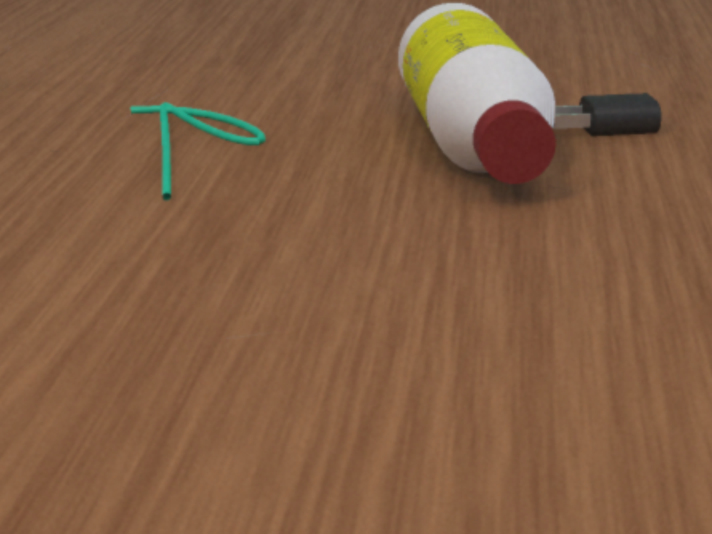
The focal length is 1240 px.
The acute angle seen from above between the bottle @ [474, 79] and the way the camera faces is 6 deg.
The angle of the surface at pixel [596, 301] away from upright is 90 deg.
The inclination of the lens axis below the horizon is 24 deg.
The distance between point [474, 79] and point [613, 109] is 3.8 inches.
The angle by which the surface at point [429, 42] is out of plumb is 45 deg.
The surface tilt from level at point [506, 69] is 27 deg.
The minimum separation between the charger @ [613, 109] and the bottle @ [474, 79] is 0.6 inches.
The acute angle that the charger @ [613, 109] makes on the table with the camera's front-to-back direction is 83 deg.
